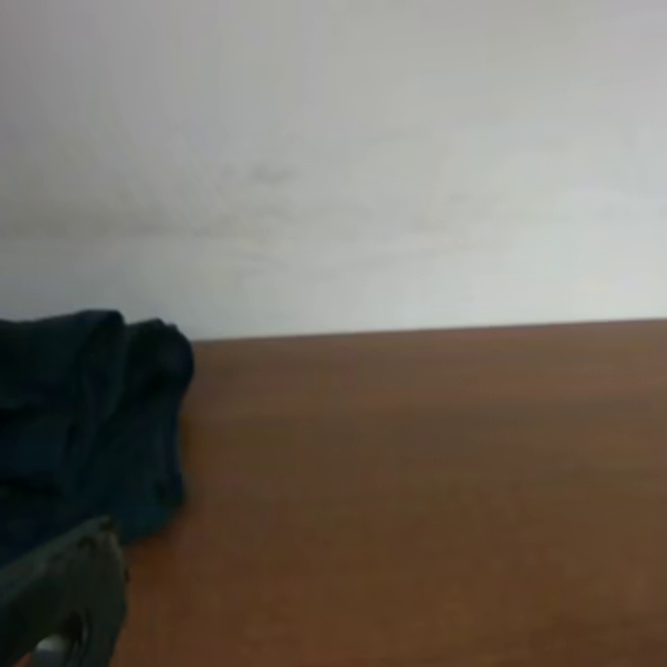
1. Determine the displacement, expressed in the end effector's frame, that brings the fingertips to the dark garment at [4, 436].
left: 0.261 m, down: 0.149 m and forward: 0.236 m
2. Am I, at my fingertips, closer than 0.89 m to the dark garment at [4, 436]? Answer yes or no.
yes
